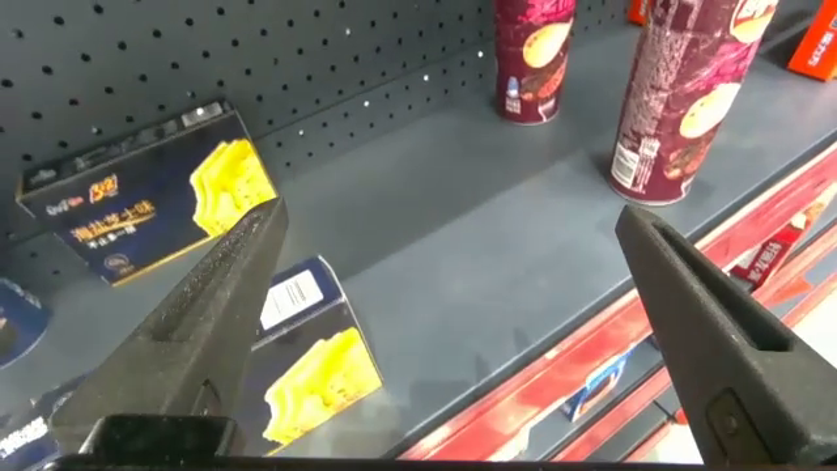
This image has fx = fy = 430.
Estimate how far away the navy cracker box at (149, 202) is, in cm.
35.4
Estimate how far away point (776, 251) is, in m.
0.698
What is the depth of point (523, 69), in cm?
41.1
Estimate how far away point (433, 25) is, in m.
0.430
